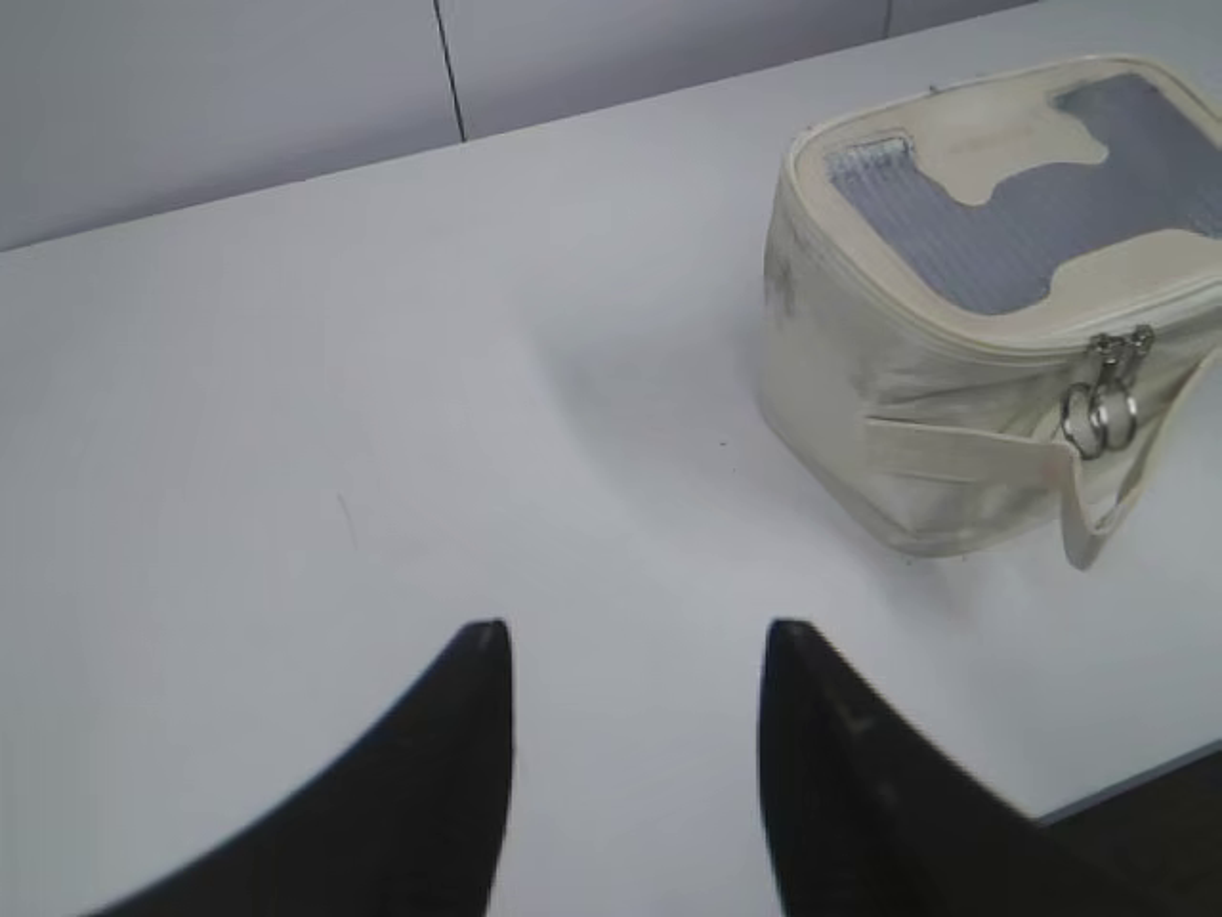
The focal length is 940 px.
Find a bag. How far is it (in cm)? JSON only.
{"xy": [995, 256], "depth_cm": 35.1}
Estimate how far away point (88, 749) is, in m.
0.401
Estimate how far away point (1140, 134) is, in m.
0.392
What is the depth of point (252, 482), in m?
0.496
